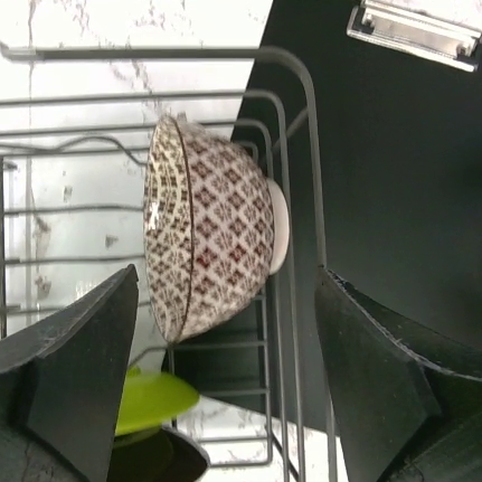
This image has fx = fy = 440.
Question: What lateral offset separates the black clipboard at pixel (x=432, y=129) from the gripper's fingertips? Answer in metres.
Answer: right: 0.150

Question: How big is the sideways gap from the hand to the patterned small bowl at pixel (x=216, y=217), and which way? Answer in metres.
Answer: left: 0.004

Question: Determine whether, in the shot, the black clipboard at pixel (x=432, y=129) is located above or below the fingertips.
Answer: Above

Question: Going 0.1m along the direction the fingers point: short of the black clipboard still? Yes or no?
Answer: Yes

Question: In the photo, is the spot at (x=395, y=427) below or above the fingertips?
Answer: Below

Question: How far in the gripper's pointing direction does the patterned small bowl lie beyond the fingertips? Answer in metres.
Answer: 0.038

